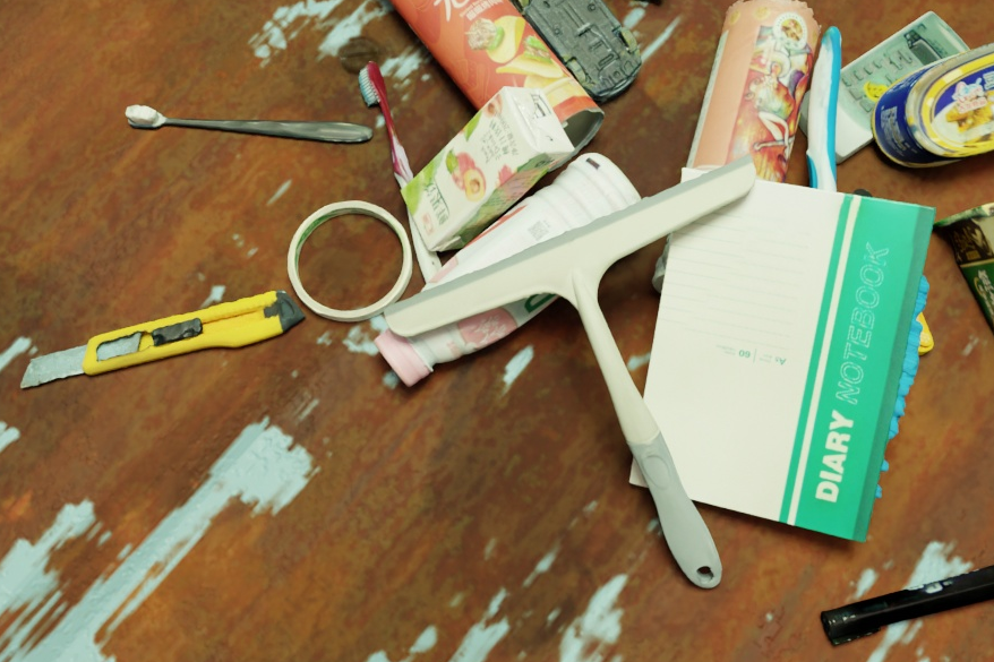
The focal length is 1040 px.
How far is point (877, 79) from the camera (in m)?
0.747
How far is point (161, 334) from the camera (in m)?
0.701
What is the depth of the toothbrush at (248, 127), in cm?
75.7
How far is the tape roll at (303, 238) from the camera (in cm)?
72.5
